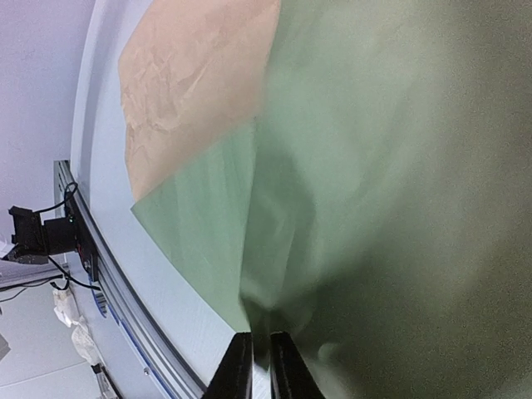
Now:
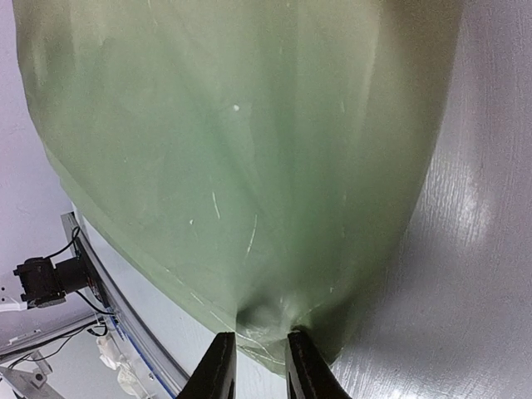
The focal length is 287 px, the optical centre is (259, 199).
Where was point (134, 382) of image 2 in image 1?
[90, 346]
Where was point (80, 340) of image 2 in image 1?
[38, 290]
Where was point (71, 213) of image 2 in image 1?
[66, 161]
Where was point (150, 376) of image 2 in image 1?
[146, 370]
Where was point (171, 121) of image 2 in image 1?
[367, 233]
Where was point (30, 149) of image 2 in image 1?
[41, 82]
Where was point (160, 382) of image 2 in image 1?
[158, 381]
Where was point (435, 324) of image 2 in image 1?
out of view
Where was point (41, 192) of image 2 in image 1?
[39, 132]
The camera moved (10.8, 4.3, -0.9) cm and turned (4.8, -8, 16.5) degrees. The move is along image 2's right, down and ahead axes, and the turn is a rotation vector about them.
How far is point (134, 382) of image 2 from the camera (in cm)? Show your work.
In image 1: (90, 346)
Lens distortion: too large to triangulate
Depth ≈ 59.2 cm
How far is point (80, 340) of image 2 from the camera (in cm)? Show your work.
In image 1: (38, 290)
Lens distortion: too large to triangulate
Depth ≈ 68.9 cm
